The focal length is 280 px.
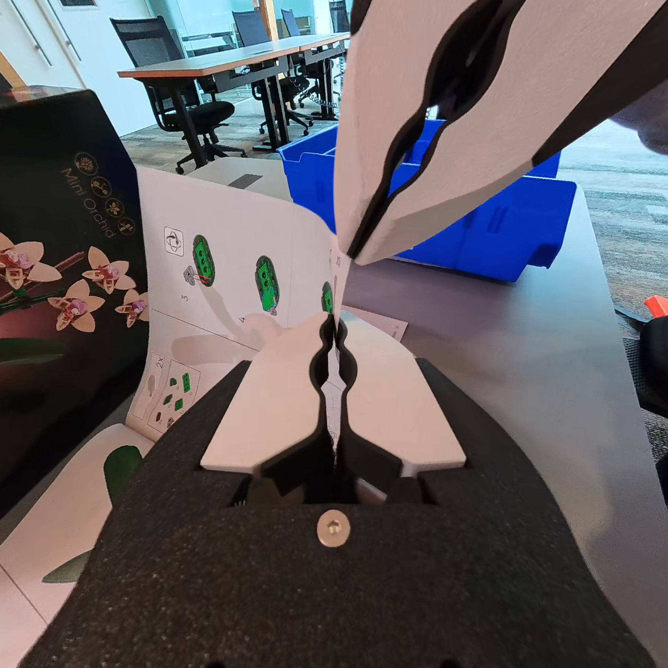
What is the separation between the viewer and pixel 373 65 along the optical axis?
74 millimetres

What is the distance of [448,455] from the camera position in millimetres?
65

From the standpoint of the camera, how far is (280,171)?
0.60 m

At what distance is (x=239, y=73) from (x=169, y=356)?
2660mm

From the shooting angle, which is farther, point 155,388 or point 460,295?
point 460,295

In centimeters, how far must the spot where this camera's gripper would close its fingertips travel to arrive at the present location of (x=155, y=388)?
17.9

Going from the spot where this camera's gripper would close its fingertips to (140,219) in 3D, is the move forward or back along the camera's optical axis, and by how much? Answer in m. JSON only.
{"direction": "forward", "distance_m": 0.065}

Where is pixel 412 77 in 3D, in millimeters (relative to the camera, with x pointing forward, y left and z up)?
(73, -20, 67)

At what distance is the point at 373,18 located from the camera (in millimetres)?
71

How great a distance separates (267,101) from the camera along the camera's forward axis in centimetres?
260.9

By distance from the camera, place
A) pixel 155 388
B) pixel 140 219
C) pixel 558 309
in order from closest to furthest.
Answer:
pixel 140 219, pixel 155 388, pixel 558 309

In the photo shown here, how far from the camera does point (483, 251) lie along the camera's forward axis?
28.2 centimetres

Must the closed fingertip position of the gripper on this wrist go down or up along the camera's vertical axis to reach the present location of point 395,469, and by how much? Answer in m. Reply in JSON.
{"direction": "down", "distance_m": 0.040}

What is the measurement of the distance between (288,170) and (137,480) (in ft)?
1.10

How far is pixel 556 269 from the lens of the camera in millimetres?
317

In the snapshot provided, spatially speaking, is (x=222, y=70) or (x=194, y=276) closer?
(x=194, y=276)

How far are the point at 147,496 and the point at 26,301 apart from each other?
18.7 centimetres

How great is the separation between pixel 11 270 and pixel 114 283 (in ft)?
0.17

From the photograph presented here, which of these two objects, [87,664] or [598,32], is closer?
[87,664]

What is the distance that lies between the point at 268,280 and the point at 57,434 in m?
0.20

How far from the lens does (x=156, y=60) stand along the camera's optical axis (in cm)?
227.0

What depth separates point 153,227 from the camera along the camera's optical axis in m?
0.18

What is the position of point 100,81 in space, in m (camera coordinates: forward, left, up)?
(3.511, 2.932, 3.158)

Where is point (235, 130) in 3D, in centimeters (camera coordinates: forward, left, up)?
(359.7, 126.1, 260.5)

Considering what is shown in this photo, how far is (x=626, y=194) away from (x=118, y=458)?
2.81 m

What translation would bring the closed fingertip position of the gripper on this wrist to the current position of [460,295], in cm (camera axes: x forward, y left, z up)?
(15.8, -13.6, 3.3)

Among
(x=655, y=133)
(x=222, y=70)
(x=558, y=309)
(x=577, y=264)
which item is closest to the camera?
(x=655, y=133)
